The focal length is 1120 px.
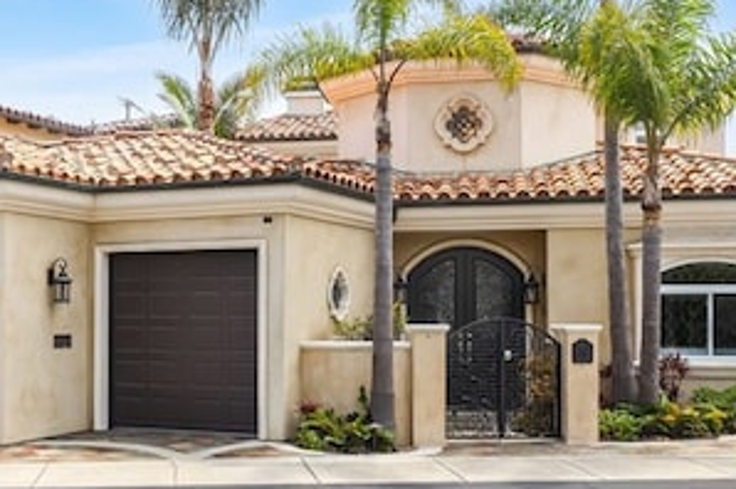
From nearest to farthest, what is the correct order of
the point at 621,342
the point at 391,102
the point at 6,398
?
the point at 6,398 < the point at 621,342 < the point at 391,102

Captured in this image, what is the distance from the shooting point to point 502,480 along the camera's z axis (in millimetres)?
13453

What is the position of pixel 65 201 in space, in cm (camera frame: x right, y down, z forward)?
(-438, -62, 1582)

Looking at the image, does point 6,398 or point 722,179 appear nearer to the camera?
point 6,398

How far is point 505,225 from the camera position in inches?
779

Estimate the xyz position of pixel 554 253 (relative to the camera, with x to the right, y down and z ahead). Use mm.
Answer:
(3142, 133, 19736)

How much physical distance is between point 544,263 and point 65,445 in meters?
9.21

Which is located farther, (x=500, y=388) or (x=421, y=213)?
(x=421, y=213)

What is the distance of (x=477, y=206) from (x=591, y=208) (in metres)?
1.85

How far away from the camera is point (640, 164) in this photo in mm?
20908

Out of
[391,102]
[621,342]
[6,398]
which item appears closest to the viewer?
[6,398]

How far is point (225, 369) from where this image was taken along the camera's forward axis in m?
16.2

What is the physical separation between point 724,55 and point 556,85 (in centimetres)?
482

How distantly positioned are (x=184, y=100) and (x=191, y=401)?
15.7 m

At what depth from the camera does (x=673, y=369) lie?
62.0 ft

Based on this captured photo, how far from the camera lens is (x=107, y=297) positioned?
1673 centimetres

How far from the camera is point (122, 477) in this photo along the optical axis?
1301 centimetres

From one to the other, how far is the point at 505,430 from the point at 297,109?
20325mm

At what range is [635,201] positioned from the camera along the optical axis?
19365 millimetres

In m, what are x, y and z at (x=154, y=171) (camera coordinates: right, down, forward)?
(-3.21, -1.09, 16.56)

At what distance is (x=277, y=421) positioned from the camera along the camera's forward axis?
619 inches

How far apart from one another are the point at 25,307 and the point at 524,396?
7.45m
